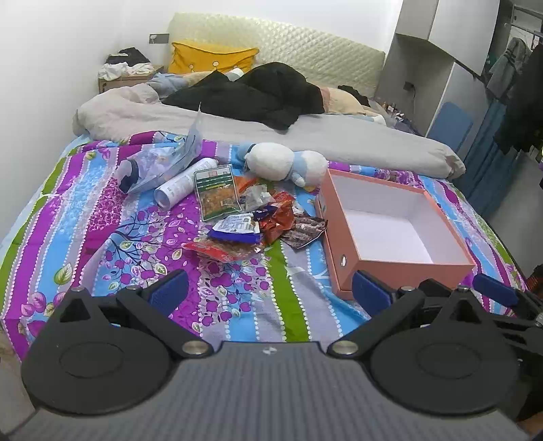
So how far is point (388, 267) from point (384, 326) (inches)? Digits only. 15
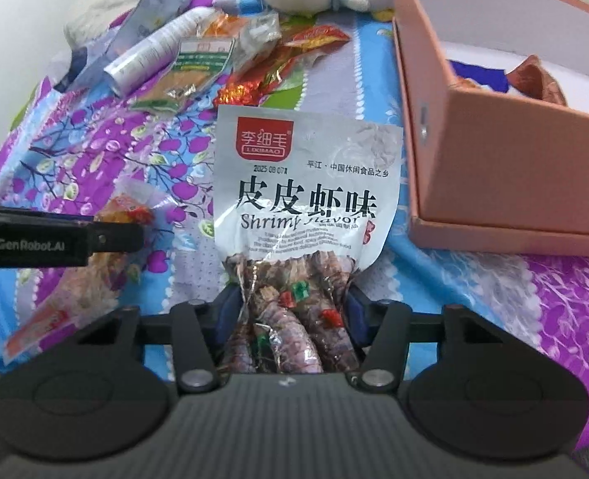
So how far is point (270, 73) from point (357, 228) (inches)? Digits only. 10
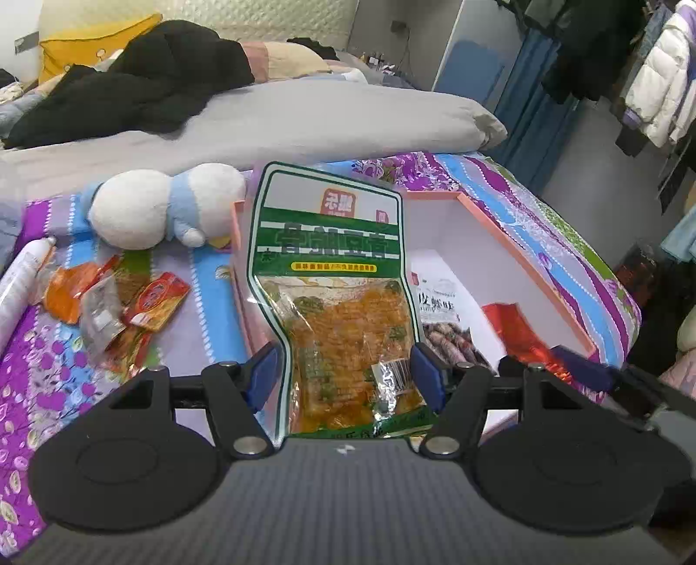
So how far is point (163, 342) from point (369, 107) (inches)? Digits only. 29
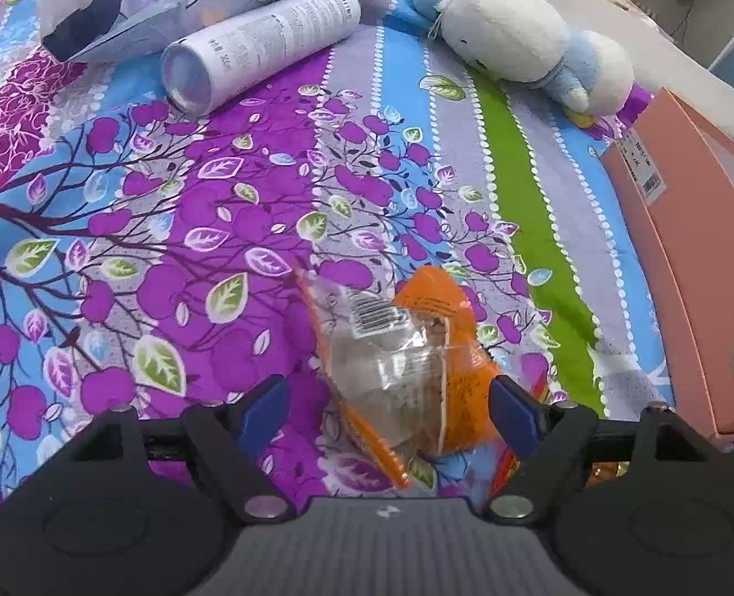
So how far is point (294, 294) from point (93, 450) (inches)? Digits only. 5
